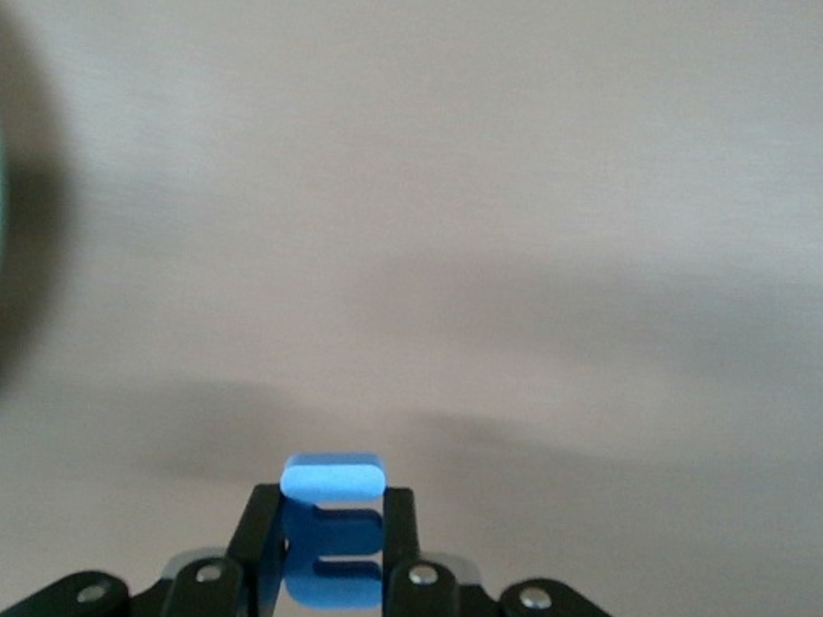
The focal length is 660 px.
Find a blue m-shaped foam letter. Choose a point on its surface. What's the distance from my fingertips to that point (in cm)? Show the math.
Where the fingertips would meet: at (331, 544), depth ≈ 16.4 cm
Blue m-shaped foam letter: at (329, 479), depth ≈ 14.9 cm
Ahead = object depth − fingertip depth = 14.9 − 16.4 = -1.5 cm
Right of the fingertips ≈ 0.0 cm
Down from the fingertips ≈ -2.1 cm
Straight-line distance = √(ahead² + right² + down²) = √((-1.5)² + 0.0² + (-2.1)²) = 2.6 cm
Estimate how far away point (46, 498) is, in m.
0.235
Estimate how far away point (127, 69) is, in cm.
21.4
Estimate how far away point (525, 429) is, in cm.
22.8
